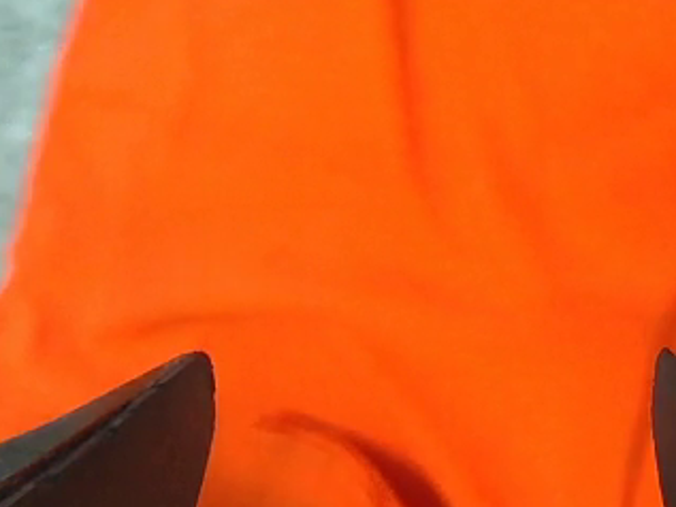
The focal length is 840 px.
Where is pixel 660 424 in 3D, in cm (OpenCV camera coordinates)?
(5.4, 2.9, 13.6)

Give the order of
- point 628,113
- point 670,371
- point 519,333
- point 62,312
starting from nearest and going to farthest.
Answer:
point 670,371 < point 628,113 < point 519,333 < point 62,312

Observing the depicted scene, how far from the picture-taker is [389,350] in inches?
10.16

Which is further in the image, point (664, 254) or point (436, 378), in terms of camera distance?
point (436, 378)

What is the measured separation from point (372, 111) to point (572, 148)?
0.062 meters

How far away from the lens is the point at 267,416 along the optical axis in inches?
11.59

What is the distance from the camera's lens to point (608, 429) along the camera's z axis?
21.9 cm

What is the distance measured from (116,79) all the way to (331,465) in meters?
0.151

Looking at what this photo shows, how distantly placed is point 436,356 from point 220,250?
8.7 centimetres

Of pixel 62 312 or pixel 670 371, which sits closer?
pixel 670 371

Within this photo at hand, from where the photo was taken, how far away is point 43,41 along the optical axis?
12.69 inches

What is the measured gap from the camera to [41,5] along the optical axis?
318 mm

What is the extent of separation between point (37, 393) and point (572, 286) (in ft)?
0.760

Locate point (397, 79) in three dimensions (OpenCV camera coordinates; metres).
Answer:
(0.017, -0.049, 0.237)

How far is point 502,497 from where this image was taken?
24.2cm

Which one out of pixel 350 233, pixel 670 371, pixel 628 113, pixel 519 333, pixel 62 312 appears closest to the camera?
pixel 670 371

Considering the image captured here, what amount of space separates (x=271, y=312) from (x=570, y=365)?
10.5 cm

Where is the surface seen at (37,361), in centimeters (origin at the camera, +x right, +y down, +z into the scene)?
(-11.9, 4.3, 35.3)

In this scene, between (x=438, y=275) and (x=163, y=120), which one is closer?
(x=438, y=275)

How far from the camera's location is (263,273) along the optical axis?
28.2cm

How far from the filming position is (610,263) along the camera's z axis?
0.210 metres

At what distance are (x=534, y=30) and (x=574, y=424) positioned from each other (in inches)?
4.20

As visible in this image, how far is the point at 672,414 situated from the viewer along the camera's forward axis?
0.415ft
